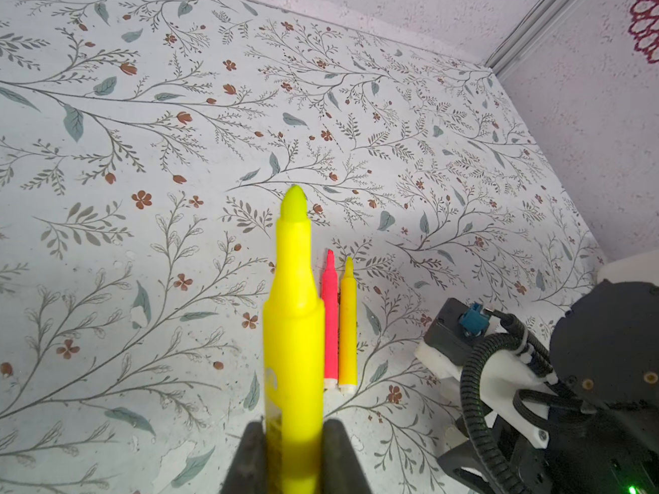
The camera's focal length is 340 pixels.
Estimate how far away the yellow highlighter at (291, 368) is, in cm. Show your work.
True size ≈ 1.4 cm
Opposite edges: (264, 368), (323, 368)
Size in the image = 323 - 264 = 59 px
Depth = focal length × true size / size in the image = 340 × 1.4 / 59 = 8.1 cm
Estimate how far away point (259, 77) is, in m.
0.424
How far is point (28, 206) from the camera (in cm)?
25.7
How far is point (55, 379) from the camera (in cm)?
21.9
